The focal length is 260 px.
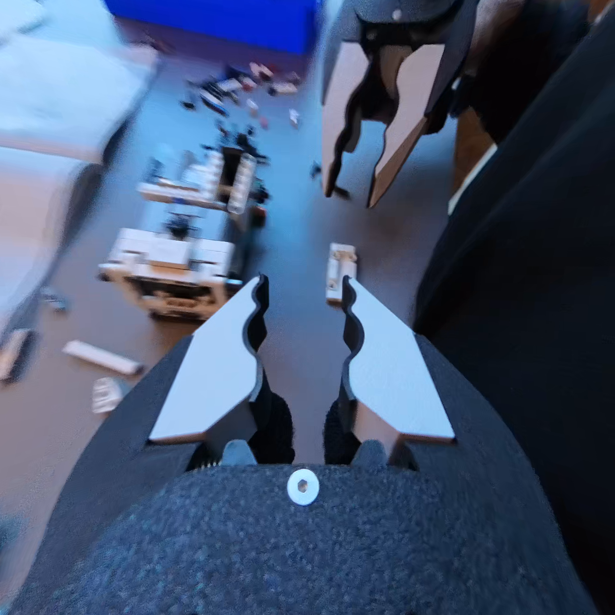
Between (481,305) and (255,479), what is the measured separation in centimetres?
18.3

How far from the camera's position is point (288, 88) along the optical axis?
1.058 ft

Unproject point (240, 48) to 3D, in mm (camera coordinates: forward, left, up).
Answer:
(347, 91, 348)

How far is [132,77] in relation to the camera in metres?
0.305

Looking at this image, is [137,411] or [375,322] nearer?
[137,411]

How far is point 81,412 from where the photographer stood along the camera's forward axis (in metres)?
0.185

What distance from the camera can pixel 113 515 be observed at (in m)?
0.049

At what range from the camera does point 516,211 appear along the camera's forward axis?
0.158 m

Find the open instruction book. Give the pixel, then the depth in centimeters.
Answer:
[50,110], 26.7 centimeters

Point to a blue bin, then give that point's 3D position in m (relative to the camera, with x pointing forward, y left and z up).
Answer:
(213,23), at (0.338, 0.124, 0.372)

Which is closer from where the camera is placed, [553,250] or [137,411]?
[137,411]

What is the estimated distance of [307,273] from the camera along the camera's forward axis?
0.789ft

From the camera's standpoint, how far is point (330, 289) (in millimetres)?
229

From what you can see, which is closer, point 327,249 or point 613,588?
point 613,588

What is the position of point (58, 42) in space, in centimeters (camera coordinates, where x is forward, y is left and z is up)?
(31.5, 30.5, 32.4)

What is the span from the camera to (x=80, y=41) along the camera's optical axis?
324 mm

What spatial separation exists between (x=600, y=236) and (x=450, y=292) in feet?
0.278

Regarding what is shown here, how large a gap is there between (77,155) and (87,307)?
159 millimetres

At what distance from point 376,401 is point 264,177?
270 millimetres
